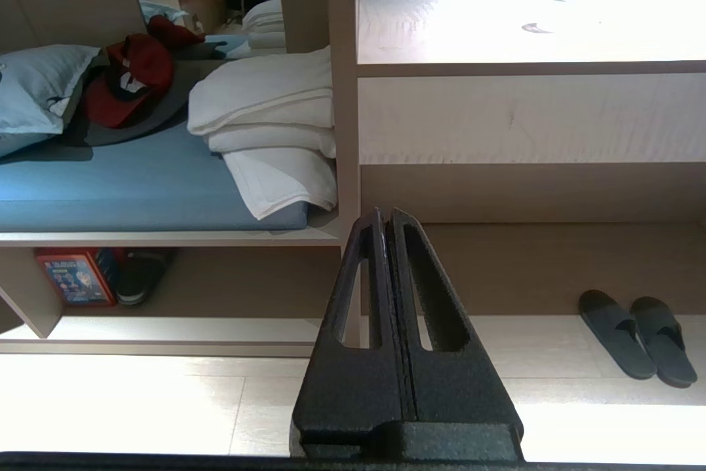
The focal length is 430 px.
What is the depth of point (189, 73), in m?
1.007
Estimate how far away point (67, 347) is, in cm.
112.9
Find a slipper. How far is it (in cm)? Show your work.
Location: (612, 324)
Edge pixels: (603, 345), (635, 321)
Apparent size = sqrt((635 - 603)**2 + (345 - 321)**2) = 40 px
Physical size ~ 10.6 cm
Distance = focal length * physical size / apparent size = 430 * 10.6 / 40 = 114.0 cm
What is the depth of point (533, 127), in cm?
65.9
